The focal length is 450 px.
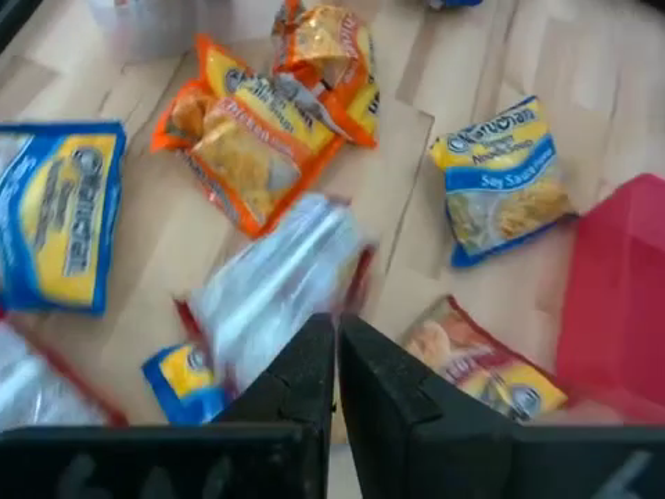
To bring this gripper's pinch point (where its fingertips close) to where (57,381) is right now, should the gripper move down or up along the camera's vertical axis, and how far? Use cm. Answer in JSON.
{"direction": "down", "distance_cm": 5.8}

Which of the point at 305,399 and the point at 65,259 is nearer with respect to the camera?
the point at 305,399

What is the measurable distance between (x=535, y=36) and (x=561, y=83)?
6.1 cm

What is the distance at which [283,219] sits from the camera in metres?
0.33

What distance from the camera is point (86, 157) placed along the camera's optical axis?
0.31m

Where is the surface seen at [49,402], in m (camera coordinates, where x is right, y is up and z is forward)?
(-0.165, -0.089, 0.245)

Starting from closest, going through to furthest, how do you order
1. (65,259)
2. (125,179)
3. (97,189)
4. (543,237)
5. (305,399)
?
1. (305,399)
2. (65,259)
3. (97,189)
4. (125,179)
5. (543,237)

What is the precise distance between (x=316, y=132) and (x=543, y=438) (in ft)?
1.17

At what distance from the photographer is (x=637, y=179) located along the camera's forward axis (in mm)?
381

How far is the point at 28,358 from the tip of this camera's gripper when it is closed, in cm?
23.2

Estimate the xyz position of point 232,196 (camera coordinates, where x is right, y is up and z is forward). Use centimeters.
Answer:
(-7.8, 4.1, 34.1)

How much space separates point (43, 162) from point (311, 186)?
0.20 metres

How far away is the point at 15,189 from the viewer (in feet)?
0.92

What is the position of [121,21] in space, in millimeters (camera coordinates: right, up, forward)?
(-163, 176, 331)

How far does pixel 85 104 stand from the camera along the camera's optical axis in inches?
13.64

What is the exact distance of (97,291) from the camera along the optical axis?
0.28m

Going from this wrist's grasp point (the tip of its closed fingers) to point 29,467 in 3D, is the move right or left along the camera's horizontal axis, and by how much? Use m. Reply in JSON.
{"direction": "left", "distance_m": 0.025}

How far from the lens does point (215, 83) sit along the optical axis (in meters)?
0.34

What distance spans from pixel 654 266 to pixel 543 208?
0.471 feet

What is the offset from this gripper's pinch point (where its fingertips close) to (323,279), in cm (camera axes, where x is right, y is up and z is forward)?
(-0.8, 0.0, 19.6)

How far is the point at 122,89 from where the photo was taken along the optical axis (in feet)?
1.18

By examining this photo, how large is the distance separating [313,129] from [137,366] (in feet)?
0.75

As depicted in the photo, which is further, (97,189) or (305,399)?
(97,189)

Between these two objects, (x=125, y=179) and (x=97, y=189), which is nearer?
(x=97, y=189)

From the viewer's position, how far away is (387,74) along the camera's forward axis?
0.43 meters

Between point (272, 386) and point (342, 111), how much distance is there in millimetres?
339

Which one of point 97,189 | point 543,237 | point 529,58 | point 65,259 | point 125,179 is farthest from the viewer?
point 529,58
